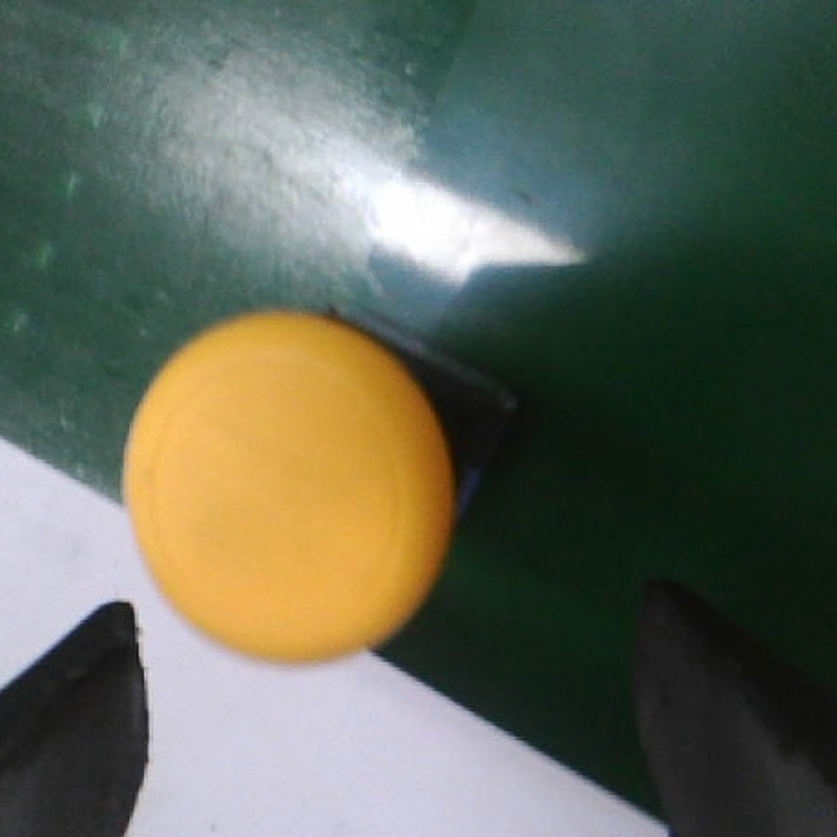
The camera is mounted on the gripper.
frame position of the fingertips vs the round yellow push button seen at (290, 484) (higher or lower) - lower
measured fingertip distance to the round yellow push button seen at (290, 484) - 0.028 meters
